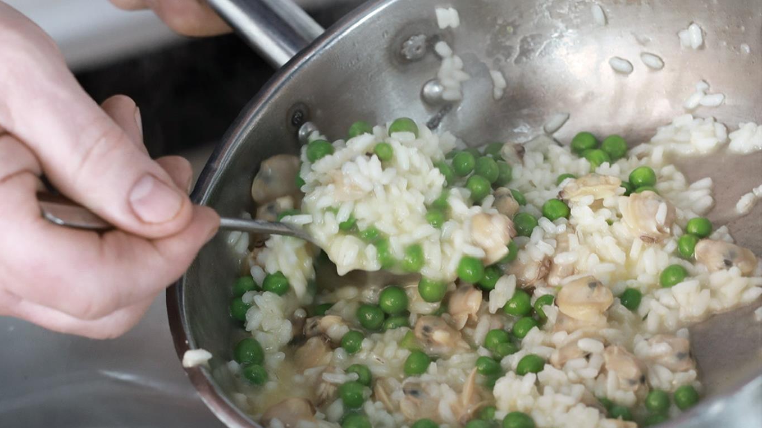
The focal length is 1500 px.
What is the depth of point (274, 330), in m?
0.647
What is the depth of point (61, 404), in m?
0.717
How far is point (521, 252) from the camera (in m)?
0.656
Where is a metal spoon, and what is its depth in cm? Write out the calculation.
Pixel: (97, 224)
Endpoints: (41, 211), (308, 235)
Apparent span = √((308 - 41)² + (235 - 211)²) = 268 px
Actual span ≈ 9.6 cm
Distance = focal length · actual span / apparent span = 1500 · 9.6 / 268 = 53.7 cm
